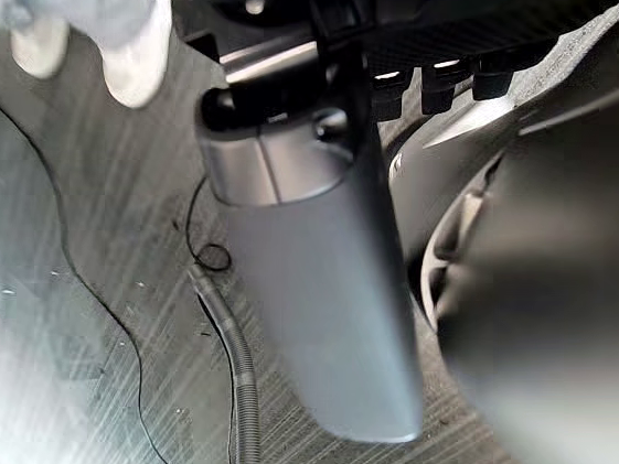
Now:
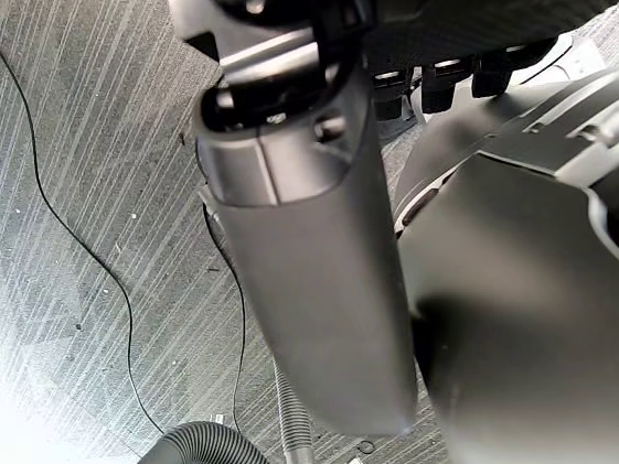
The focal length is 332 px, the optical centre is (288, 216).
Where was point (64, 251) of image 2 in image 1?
[89, 308]
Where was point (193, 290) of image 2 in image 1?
[190, 350]
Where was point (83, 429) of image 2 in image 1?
[110, 458]
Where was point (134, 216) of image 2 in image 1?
[140, 284]
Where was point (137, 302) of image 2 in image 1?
[146, 356]
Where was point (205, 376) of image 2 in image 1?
[204, 427]
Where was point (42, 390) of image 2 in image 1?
[77, 421]
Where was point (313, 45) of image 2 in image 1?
moved
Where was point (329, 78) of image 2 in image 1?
on the gripper
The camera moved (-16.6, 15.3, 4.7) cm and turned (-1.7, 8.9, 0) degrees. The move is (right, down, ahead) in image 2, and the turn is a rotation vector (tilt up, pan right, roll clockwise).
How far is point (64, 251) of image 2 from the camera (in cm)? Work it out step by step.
Same point in image 1: (89, 308)
Lens distortion: small
Corrected for the turn = (89, 308) rotated by (1.7, -8.9, 0) degrees = (13, 307)
Shift in y = 307 - 251 = 56 px
Pixels from centre = 307 - 216 = 91 px
Depth = (focal length × move down - pixels from centre × move ahead) / shift = (332 × 15.3 - 91 × 4.7) / 56 = (5079.6 - 427.7) / 56 = 4651.9 / 56 = 83.1 cm
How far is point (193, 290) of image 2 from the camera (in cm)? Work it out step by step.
Same point in image 1: (190, 350)
Lens distortion: small
Corrected for the turn = (190, 350) rotated by (1.7, -8.9, 0) degrees = (132, 346)
Shift in x = 132 - 193 = -61 px
Pixels from centre = 132 - 288 = -156 px
Depth = (focal length × move right - pixels from centre × move ahead) / shift = (332 × (-16.6) - (-156) × 4.7) / (-61) = (-5511.2 - (-733.2)) / (-61) = -4778 / (-61) = 78.3 cm
